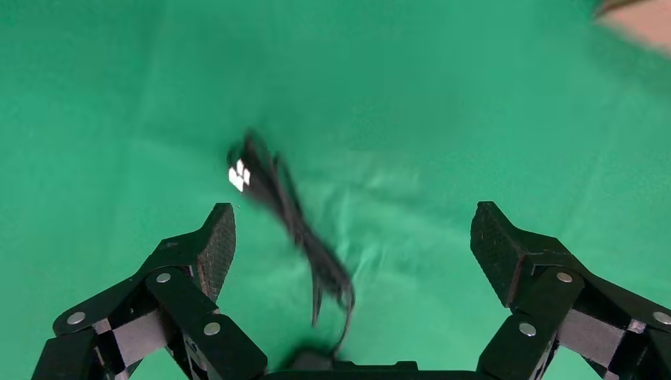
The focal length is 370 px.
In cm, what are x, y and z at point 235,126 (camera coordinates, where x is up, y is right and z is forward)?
(3.8, -6.0, 22.4)

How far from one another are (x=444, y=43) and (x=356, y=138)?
0.257 feet

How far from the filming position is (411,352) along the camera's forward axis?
0.946ft

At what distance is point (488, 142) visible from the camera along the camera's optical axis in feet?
0.819

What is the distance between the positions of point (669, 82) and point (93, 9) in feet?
1.203

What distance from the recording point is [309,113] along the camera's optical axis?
9.02 inches

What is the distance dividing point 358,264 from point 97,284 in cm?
17.2

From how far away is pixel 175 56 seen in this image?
21.0 centimetres

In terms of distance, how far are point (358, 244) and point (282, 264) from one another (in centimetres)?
5.4

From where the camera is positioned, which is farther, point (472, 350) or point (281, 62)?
point (472, 350)

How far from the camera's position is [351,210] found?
0.819 feet

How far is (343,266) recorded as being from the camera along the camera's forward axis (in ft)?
0.852

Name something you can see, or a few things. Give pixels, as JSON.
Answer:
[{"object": "thin black cable", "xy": [295, 222]}]

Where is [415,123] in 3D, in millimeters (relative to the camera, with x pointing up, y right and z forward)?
(42, 51, 240)

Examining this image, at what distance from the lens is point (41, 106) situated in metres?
0.205

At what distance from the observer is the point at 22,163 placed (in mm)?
211
